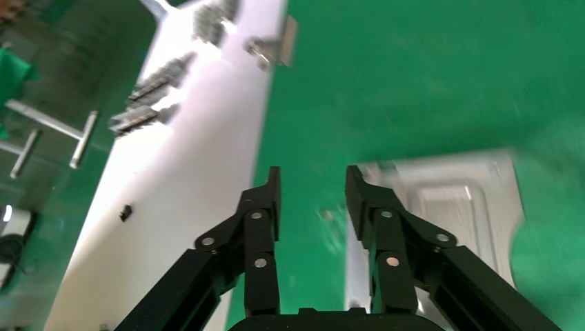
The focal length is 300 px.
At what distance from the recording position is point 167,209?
1.512ft

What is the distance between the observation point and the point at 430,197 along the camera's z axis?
0.682 feet

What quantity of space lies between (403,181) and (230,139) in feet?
1.020

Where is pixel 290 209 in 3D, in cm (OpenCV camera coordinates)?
(-0.2, 3.5, 25.5)

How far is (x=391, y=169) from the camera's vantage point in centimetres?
22.9

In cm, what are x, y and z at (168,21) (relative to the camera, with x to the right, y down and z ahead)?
(-31.1, -37.1, 74.5)

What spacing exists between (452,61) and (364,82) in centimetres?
7.3

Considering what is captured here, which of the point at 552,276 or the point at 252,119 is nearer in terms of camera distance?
the point at 552,276

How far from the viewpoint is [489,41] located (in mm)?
236

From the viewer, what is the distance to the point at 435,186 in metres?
0.210

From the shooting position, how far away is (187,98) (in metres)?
0.574

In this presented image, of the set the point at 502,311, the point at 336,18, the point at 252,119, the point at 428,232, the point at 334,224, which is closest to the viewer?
the point at 502,311

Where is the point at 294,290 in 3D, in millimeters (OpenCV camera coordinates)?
(1, 91, 225)

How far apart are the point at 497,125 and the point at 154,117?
569 millimetres

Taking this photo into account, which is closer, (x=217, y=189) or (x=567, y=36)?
(x=567, y=36)

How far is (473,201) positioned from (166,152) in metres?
0.478

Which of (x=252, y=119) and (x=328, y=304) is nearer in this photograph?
(x=328, y=304)

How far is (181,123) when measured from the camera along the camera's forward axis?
0.543 meters

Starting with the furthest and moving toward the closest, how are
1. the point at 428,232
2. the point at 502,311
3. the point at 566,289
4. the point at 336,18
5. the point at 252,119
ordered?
the point at 252,119 → the point at 336,18 → the point at 566,289 → the point at 428,232 → the point at 502,311

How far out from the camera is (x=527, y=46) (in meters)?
0.221

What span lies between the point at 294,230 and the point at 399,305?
0.169m

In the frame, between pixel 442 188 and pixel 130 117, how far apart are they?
60.9 cm

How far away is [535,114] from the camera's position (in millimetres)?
200
